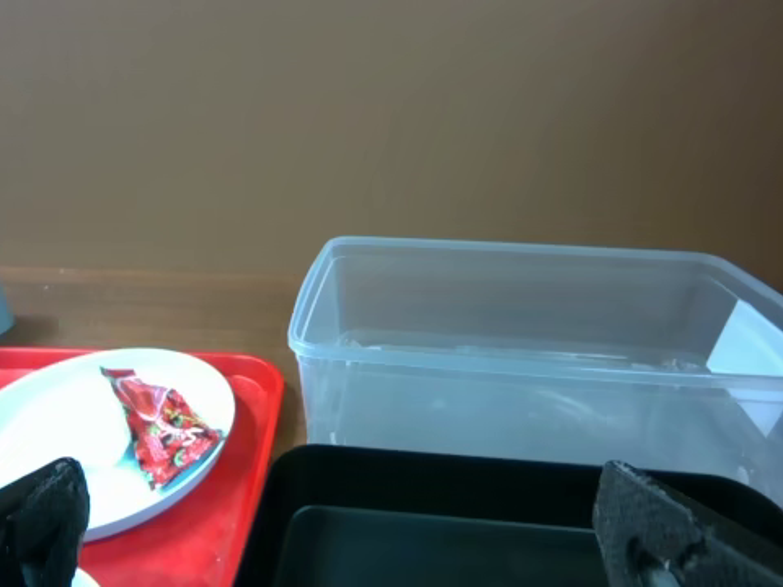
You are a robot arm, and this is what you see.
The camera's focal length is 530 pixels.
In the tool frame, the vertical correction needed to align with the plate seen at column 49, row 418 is 17.2 centimeters down.
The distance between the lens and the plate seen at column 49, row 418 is 38.4 centimeters.
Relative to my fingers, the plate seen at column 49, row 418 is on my left.
